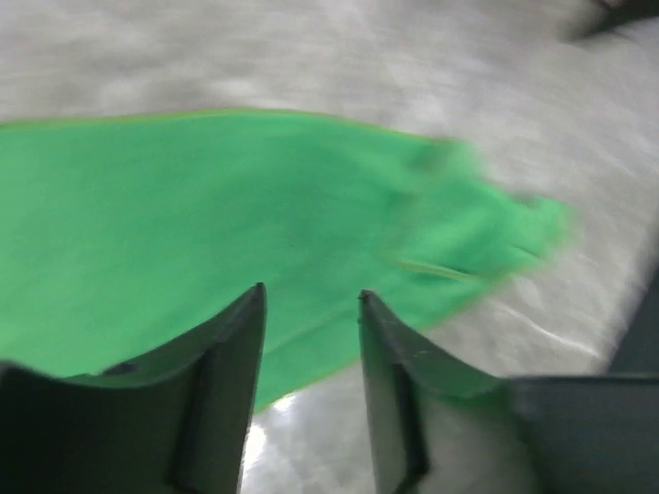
How far back from the lens is the surface at [185, 415]? Tell me briefly.

About 7 cm.

What distance separates the surface at [171, 457] from the camera? Tell me briefly.

6 cm.

How far does the camera sit from the surface at [452, 351]? Tell me briefly.

37 cm or so.

Using depth, how far is the surface at [38, 341] from the surface at [185, 415]? Answer in a sentence.

I get 28 cm.

